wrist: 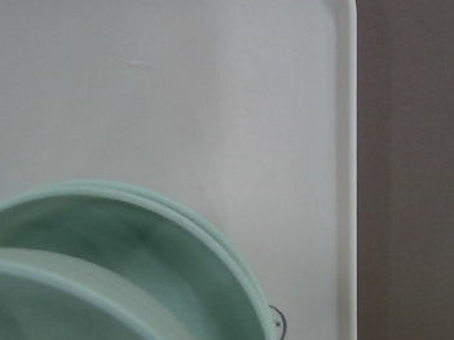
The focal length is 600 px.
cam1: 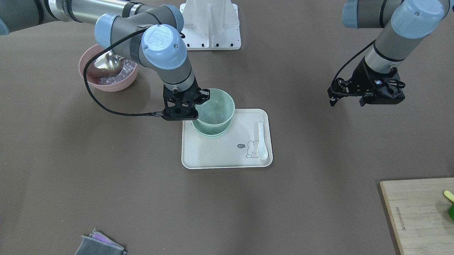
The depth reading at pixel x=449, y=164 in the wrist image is 26.2 centimetres.
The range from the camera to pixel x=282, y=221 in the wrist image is 26.6 centimetres.
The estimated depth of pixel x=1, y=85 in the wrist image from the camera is 26.4 centimetres.
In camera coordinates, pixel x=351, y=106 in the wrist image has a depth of 25.7 centimetres.
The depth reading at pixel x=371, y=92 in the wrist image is 26.0 centimetres.
